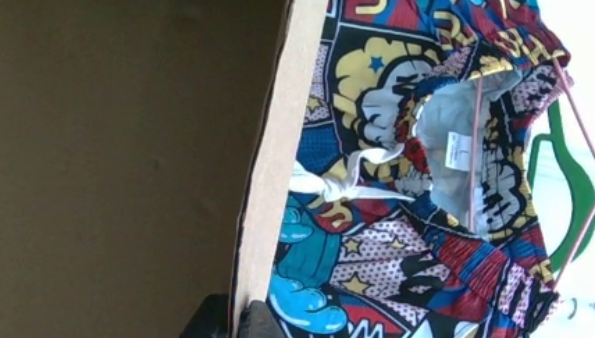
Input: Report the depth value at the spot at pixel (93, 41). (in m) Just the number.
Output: 0.178
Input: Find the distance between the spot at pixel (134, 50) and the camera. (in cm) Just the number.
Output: 17.7
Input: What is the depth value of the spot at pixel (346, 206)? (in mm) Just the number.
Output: 553
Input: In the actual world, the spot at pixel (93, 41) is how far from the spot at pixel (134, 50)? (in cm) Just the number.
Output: 1.3
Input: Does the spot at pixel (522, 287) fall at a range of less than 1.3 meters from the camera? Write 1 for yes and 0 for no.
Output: 1
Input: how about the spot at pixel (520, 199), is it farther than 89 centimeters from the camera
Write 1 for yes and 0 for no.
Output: 0
